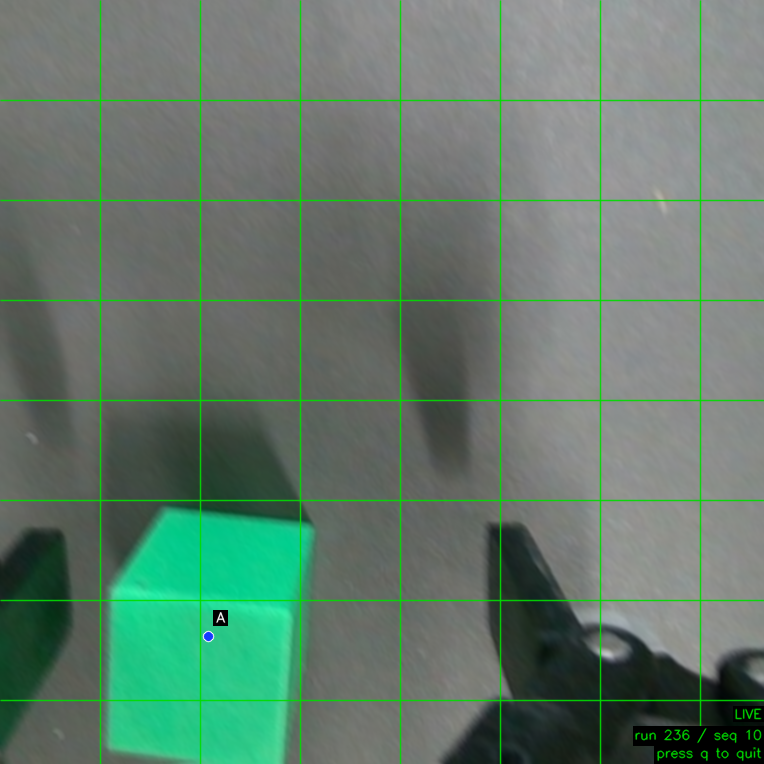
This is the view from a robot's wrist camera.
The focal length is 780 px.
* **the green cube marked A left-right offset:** left: 0.5 inches
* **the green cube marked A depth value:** 5.7 inches
